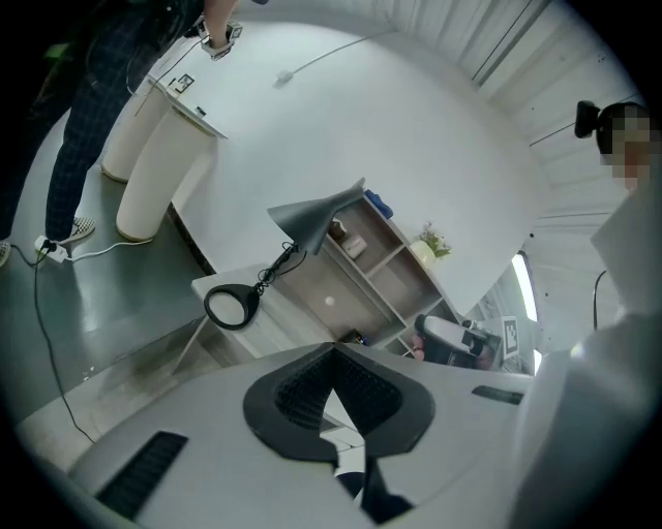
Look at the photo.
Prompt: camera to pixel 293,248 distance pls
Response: 0.458 m

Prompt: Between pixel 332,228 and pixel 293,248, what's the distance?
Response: 0.241 m

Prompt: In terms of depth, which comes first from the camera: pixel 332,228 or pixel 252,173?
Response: Pixel 332,228

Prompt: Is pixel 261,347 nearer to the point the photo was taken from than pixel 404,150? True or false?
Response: True

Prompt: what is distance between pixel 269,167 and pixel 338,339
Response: 1.040 m

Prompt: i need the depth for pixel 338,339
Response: 0.801 m

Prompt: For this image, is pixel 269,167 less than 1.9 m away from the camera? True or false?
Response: True

